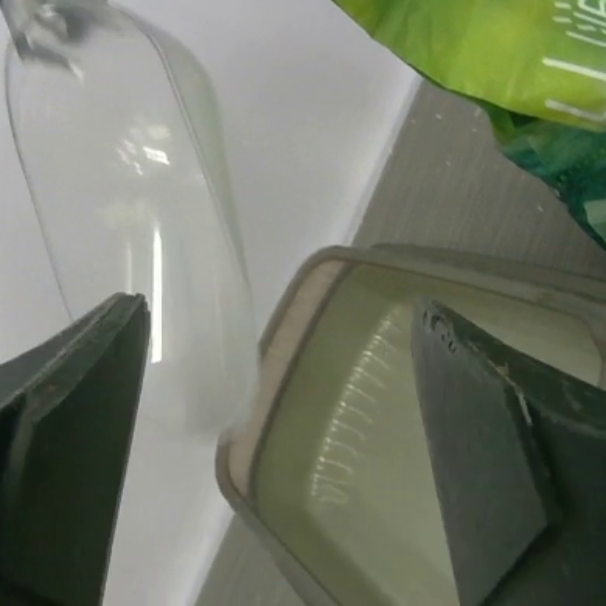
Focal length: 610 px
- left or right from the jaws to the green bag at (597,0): Right.
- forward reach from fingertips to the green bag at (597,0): 19 centimetres.
